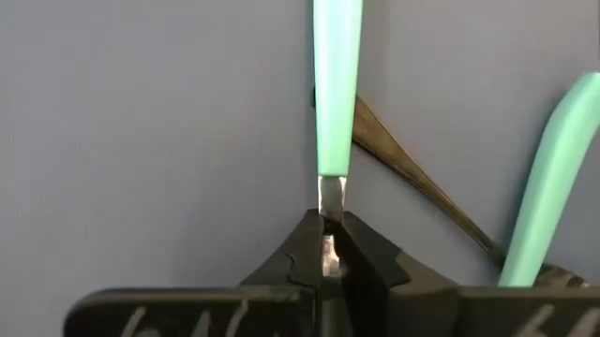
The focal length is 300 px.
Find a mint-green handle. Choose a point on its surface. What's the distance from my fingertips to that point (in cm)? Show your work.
Where the fingertips would meet: at (330, 224), depth ~ 11.0 cm
Mint-green handle: at (334, 48), depth ~ 9.0 cm
Ahead = object depth - fingertip depth = 9.0 - 11.0 = -2.0 cm
Right of the fingertips ~ -0.1 cm
Down from the fingertips ~ -5.6 cm
Straight-line distance = sqrt(ahead**2 + right**2 + down**2) = sqrt((-2.0)**2 + (-0.1)**2 + (-5.6)**2) = 5.9 cm
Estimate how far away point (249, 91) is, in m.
0.09
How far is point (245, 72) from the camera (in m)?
0.09
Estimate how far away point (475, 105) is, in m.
0.11
